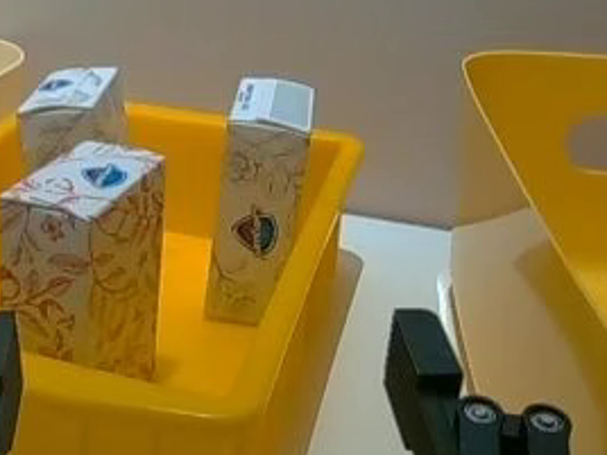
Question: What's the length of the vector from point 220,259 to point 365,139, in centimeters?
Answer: Roughly 16.1 cm

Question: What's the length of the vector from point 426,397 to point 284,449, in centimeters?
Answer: Roughly 18.9 cm

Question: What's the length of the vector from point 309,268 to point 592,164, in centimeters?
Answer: Roughly 23.4 cm

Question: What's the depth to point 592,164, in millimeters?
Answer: Roughly 505 mm

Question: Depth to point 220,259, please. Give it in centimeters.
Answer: Roughly 40.0 cm

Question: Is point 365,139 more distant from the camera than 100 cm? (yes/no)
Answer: No

